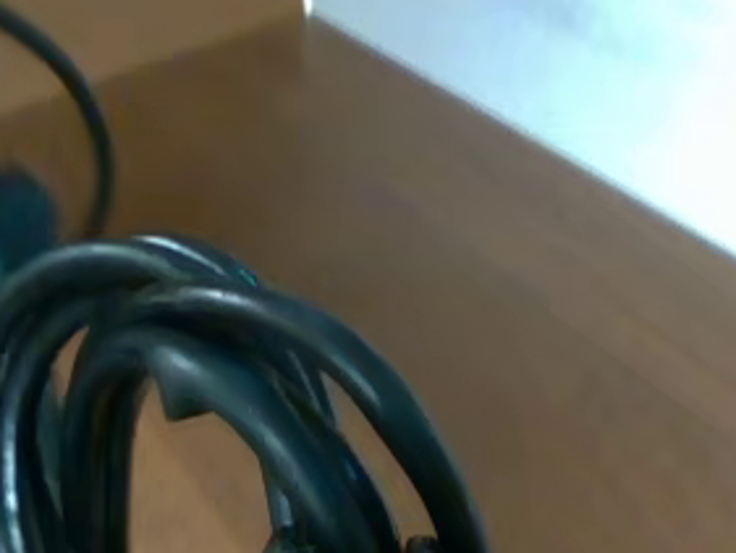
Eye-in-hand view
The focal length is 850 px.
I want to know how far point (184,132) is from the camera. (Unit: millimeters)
827 mm.
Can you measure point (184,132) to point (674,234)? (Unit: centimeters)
46.1 cm.
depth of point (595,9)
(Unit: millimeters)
667 mm.
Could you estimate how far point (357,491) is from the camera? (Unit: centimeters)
9.2 cm.
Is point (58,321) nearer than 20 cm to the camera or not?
Yep.
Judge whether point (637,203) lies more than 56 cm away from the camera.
Yep.
